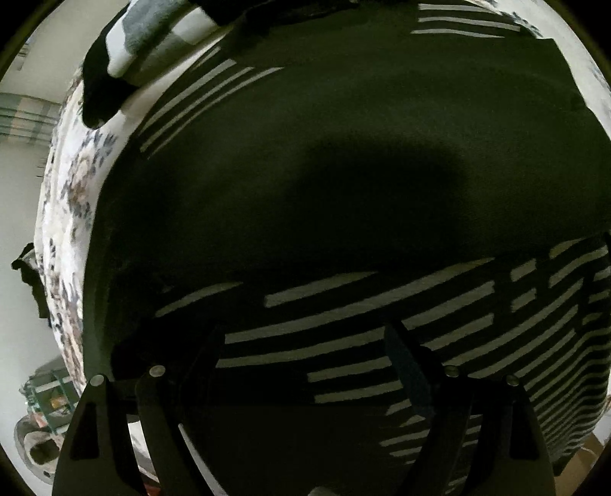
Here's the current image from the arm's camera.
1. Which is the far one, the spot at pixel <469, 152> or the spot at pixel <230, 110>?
spot at pixel <230, 110>
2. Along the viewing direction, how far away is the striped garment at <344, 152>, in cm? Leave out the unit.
12.2
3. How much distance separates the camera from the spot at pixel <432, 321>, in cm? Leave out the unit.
12.5
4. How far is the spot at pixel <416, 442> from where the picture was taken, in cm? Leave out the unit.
12.8
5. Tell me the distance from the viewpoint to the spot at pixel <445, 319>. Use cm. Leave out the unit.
12.3
